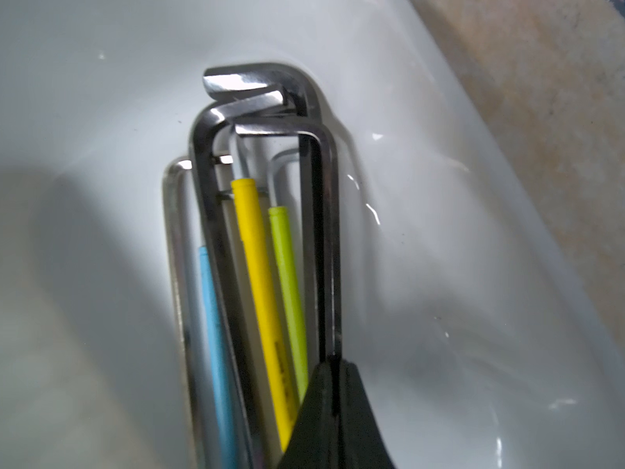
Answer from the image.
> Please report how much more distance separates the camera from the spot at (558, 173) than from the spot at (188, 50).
2.5 cm
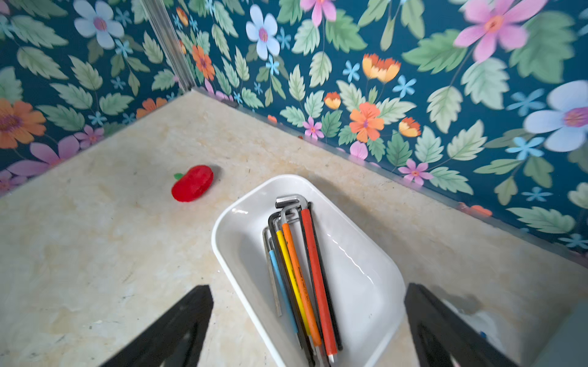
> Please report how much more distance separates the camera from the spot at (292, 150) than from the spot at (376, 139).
7.9 cm
